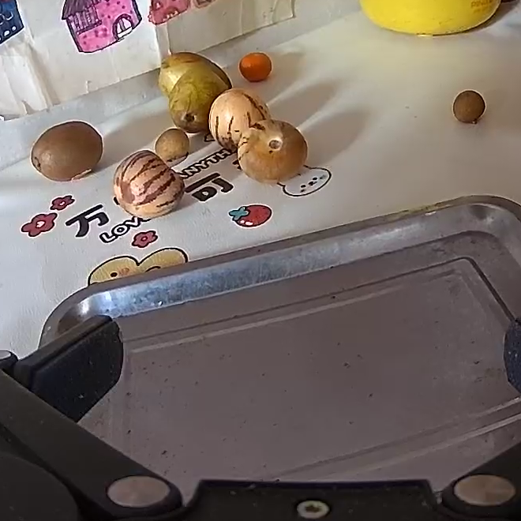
Which side of the image centre is crowded by the striped yellow melon-like fruit at [146, 185], right or left?

left

To crop away whatever lies beyond the small brown fruit at [67, 153], on the side opposite the striped yellow melon-like fruit at [146, 185], which edge of the image would you trim, left or right?

left

Once the photo is flipped left to right, which side of the frame holds the small brown fruit at [67, 153], left or right?

right

